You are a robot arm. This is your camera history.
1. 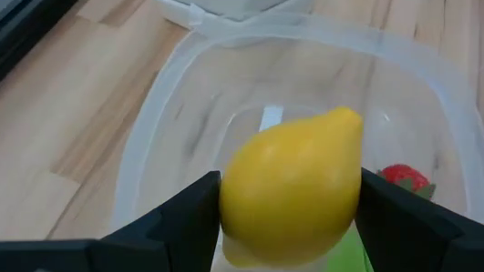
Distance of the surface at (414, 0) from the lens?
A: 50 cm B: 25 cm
B
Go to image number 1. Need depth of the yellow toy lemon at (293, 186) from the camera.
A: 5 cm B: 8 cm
B
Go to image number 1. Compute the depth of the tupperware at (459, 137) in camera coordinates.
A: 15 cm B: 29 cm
A
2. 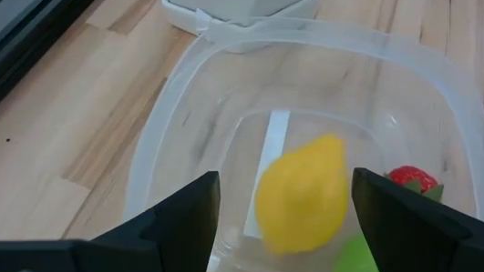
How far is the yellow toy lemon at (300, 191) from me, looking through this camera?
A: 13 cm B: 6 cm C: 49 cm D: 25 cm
A
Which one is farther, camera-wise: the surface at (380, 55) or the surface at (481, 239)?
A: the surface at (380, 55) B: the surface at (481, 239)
A
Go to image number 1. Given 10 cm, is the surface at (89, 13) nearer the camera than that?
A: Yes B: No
B
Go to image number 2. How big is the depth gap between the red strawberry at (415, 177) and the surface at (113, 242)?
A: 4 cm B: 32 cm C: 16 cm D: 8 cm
D
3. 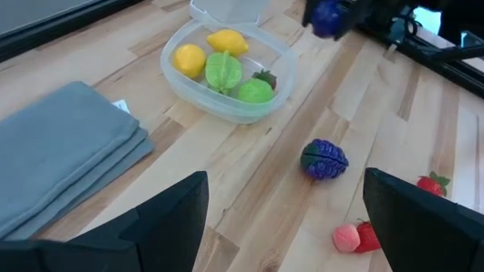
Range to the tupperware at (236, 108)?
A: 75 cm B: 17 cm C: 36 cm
C
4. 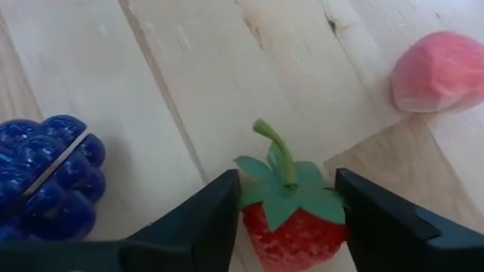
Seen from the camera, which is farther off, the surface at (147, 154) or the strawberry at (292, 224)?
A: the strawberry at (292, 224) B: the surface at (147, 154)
B
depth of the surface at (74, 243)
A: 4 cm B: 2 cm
A
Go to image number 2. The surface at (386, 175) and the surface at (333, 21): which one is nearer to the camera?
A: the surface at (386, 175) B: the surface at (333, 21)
A
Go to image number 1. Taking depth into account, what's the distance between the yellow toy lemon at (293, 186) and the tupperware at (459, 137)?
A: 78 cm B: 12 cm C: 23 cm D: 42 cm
B
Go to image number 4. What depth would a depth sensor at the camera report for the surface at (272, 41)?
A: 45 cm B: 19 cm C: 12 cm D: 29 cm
C
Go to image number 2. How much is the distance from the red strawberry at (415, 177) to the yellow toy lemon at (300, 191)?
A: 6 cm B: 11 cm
A
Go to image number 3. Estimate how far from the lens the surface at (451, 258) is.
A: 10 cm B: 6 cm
B
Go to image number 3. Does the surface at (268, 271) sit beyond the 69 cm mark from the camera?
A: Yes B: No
B
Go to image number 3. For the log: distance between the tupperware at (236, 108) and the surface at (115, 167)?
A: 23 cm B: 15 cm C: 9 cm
B
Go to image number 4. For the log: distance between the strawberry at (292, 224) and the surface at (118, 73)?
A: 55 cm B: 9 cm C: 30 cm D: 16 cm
B
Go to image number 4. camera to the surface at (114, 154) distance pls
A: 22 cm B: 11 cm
B
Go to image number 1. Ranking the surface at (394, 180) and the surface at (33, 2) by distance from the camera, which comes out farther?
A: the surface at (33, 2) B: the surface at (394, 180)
A
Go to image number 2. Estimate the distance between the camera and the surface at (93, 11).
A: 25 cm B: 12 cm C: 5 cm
A
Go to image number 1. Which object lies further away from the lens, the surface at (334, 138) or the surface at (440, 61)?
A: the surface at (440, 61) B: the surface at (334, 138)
A
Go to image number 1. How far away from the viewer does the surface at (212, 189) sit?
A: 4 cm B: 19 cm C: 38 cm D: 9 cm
D
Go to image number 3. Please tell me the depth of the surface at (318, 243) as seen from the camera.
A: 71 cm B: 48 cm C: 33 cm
C
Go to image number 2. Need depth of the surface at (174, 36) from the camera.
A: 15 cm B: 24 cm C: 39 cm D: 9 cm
B
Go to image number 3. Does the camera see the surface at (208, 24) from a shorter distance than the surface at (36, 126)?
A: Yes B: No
B
